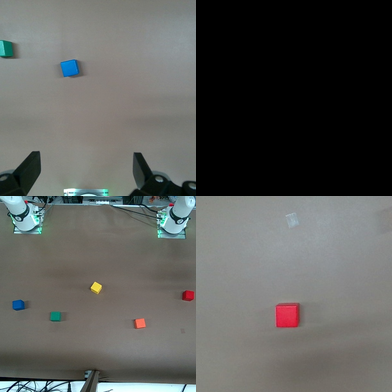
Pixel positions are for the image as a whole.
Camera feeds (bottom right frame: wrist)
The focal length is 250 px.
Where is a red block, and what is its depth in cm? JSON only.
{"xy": [286, 315], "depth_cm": 54.5}
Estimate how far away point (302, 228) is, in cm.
56.9
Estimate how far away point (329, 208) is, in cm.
55.9
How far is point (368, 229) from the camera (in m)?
0.559
